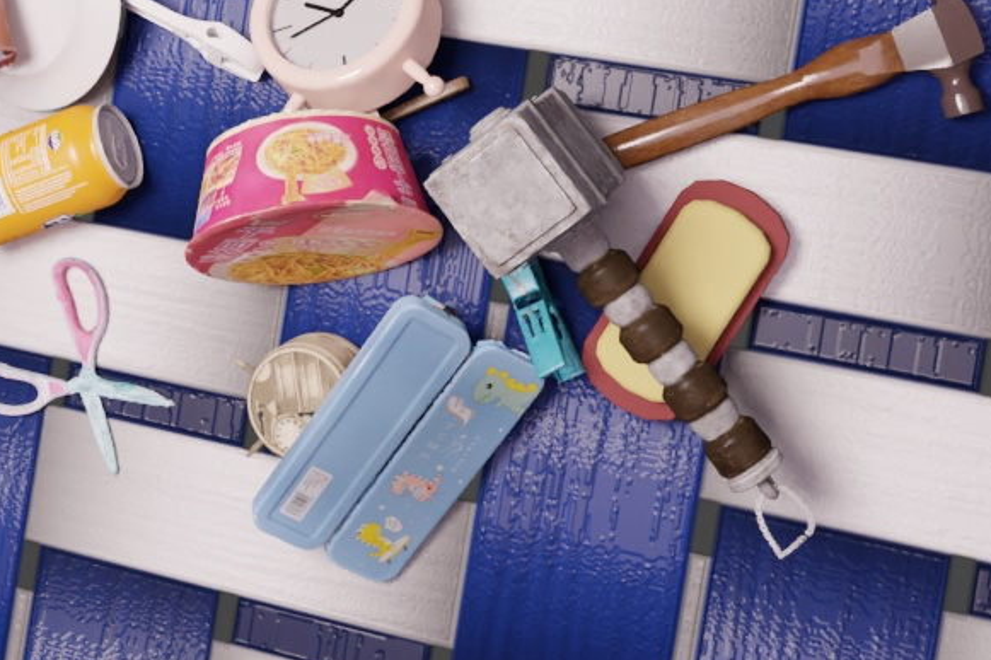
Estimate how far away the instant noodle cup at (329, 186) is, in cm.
108.6
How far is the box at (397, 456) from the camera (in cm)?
108.9
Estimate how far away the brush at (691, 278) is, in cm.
106.6
